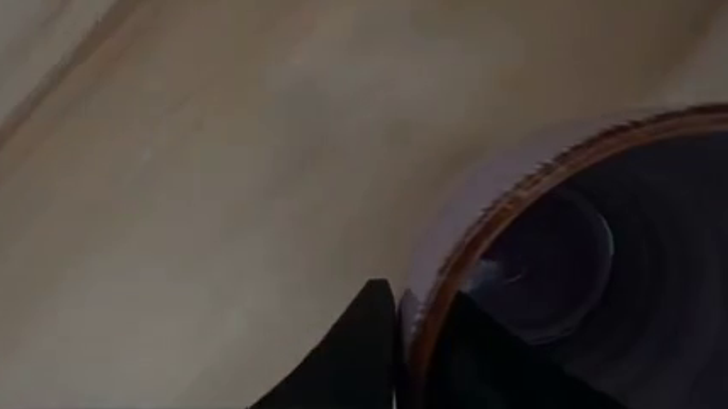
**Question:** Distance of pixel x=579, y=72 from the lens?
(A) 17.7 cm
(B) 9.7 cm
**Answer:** (A)

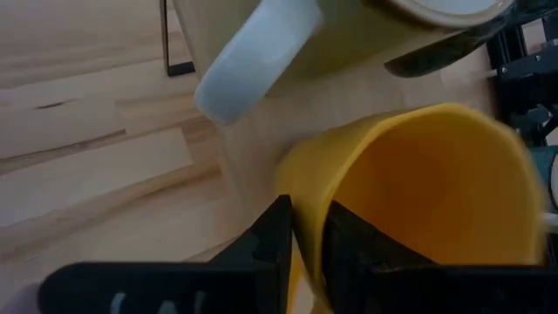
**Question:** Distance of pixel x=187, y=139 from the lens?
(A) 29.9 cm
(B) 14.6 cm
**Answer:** (A)

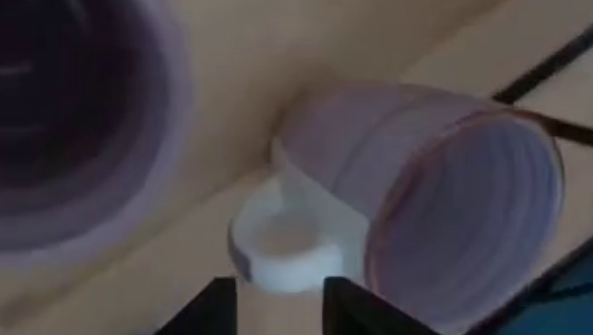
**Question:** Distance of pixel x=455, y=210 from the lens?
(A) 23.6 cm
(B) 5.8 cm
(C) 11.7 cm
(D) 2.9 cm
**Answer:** (A)

